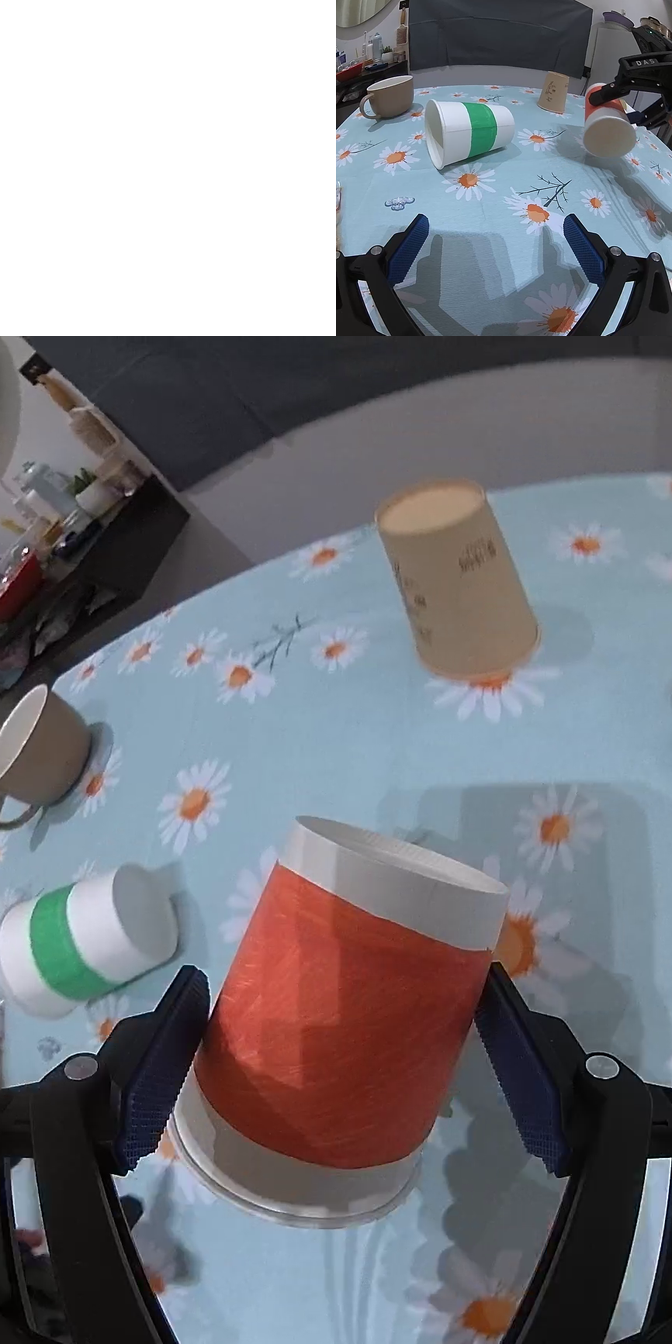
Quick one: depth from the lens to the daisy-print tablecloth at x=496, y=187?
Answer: 168 millimeters.
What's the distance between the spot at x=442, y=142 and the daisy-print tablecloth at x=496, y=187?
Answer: 69 millimeters.
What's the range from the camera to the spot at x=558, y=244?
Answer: 127 millimeters.
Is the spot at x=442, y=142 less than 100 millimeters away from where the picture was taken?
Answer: Nope.
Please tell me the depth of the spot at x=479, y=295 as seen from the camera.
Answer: 90 millimeters.
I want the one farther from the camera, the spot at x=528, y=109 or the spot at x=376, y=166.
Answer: The spot at x=528, y=109.
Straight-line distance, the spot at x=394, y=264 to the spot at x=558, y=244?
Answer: 122 millimeters.
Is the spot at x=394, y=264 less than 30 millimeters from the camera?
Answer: Nope.
